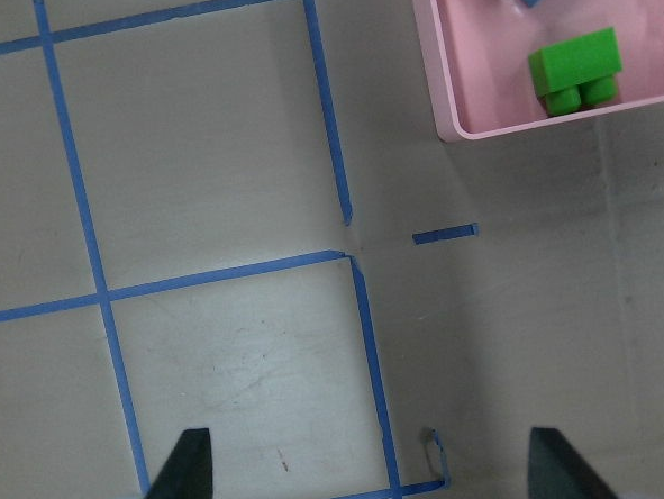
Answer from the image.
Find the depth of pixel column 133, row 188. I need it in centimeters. 48.3
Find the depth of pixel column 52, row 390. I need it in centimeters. 50.0
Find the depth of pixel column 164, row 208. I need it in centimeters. 48.4
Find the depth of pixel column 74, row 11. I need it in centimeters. 47.0
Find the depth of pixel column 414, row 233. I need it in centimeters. 48.4
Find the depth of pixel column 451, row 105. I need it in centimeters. 37.2
